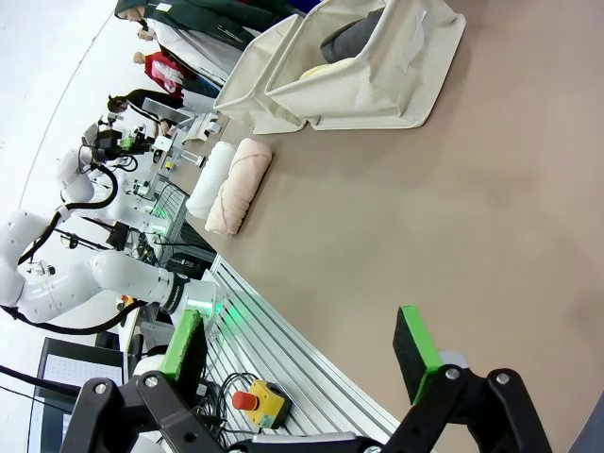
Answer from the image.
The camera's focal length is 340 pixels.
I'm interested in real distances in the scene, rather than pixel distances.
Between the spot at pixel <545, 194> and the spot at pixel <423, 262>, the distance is 146 millimetres.
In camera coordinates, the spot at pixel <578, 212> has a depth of 220 millimetres.
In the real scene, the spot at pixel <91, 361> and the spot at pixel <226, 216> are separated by 991 millimetres, point to point.
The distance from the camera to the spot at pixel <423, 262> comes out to 340 millimetres.
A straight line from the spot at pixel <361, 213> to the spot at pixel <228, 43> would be 1532 millimetres long.
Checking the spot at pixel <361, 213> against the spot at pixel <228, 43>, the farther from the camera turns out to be the spot at pixel <228, 43>.
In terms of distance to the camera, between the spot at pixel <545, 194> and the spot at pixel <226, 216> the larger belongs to the spot at pixel <226, 216>.
